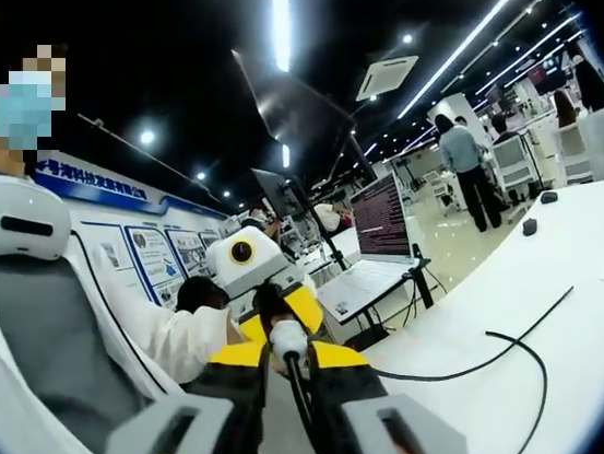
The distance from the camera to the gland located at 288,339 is 11cm.
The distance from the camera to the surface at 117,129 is 160cm.
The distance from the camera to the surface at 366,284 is 60cm.
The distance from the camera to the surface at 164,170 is 263cm.
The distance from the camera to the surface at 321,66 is 237cm.
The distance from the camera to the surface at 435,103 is 482cm.
